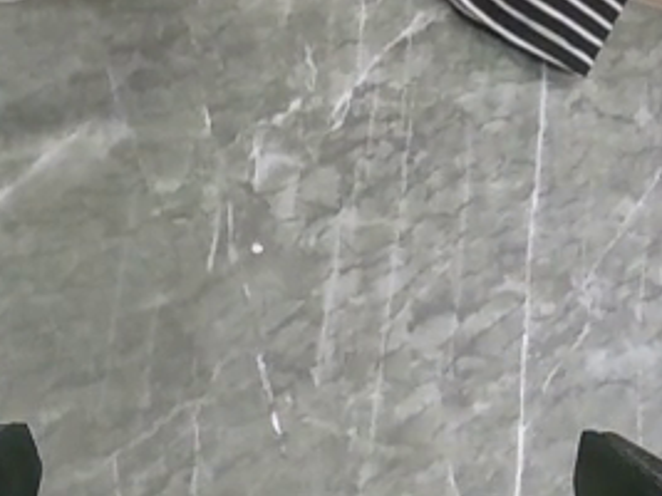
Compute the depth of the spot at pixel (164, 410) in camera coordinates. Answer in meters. Somewhere near 0.358 m.
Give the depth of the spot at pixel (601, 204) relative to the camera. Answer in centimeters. Maybe 49.2 cm.
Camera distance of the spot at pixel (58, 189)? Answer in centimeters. Somewhere near 35.6 cm.
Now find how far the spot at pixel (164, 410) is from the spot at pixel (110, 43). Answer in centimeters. roughly 14.1 cm
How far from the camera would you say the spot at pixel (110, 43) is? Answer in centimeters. Estimated at 37.9 cm.
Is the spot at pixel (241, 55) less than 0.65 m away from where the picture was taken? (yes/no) Yes.
